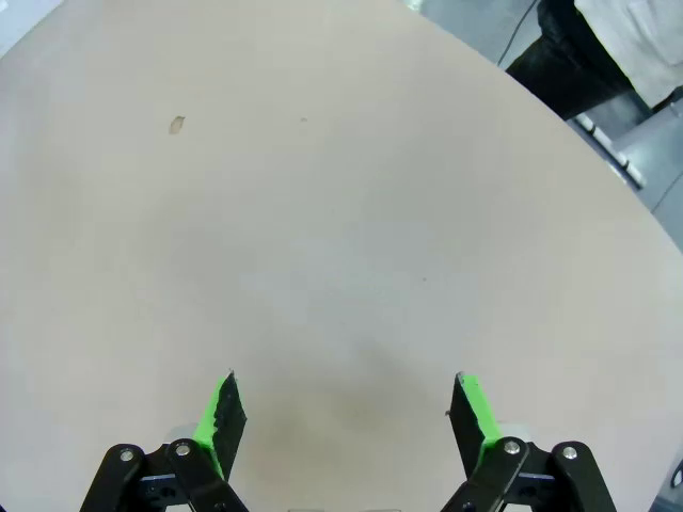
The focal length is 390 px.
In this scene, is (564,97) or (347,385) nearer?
(347,385)

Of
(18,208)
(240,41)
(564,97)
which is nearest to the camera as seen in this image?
(18,208)

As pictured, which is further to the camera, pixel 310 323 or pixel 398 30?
pixel 398 30

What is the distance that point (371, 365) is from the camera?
0.824 feet

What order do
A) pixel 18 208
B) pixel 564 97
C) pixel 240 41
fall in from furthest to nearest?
pixel 564 97
pixel 240 41
pixel 18 208

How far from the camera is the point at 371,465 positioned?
0.239 m

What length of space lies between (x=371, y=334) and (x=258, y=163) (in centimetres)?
14.3

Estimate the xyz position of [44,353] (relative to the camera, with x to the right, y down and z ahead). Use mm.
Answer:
(-218, 60, 216)

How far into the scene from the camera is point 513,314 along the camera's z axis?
273 mm

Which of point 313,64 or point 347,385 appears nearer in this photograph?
point 347,385

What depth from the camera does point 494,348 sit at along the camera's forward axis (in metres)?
0.266

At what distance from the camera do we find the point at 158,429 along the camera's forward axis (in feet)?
0.729

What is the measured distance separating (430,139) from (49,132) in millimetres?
320

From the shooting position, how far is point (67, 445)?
0.680ft

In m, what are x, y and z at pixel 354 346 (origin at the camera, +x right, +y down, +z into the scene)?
(0.007, 0.049, 0.252)

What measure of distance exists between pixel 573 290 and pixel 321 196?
219mm

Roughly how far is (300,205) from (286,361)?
10.6 centimetres

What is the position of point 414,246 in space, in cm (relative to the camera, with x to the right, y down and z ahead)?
(5.0, -1.7, 27.0)

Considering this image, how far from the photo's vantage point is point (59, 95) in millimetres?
251

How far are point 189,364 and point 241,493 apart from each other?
94mm

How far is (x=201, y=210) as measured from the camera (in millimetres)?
252

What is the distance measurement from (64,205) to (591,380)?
44.8 centimetres

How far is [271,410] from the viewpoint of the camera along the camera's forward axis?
0.236m
